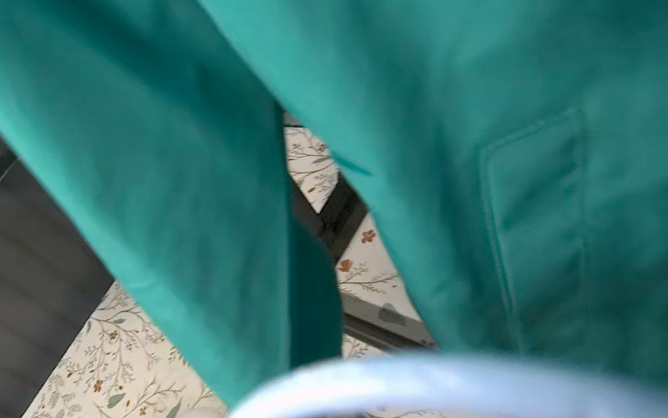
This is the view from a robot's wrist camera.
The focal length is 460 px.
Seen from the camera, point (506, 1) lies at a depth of 112 millimeters.
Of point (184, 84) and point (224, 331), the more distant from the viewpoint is point (224, 331).
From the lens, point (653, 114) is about 131 millimeters away.
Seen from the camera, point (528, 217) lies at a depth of 145 millimeters.
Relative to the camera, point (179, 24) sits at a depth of 118 millimeters.
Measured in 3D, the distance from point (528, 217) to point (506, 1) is 57 millimeters.
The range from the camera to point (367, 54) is 118 millimeters.
